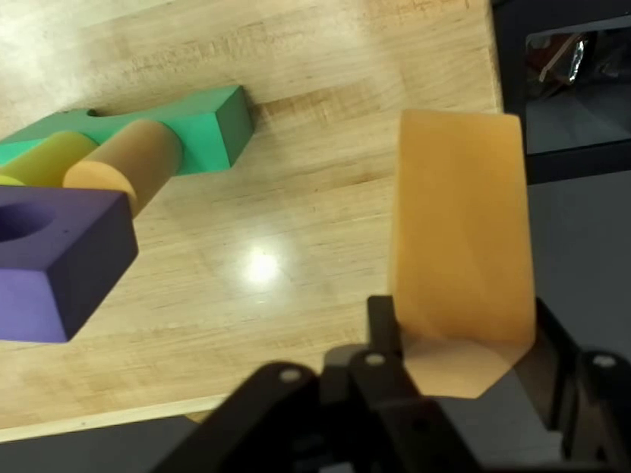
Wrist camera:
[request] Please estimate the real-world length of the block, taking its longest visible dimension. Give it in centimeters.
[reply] 9.3 cm
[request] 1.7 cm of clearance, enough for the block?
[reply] No
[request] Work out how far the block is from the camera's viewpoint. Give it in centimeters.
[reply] 16.6 cm
